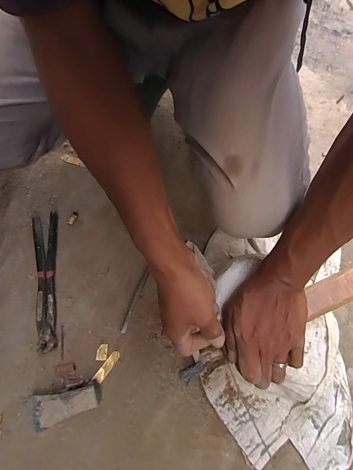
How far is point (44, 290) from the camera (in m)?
0.46
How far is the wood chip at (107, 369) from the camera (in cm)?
43.0
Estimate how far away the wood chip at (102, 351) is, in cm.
43.7
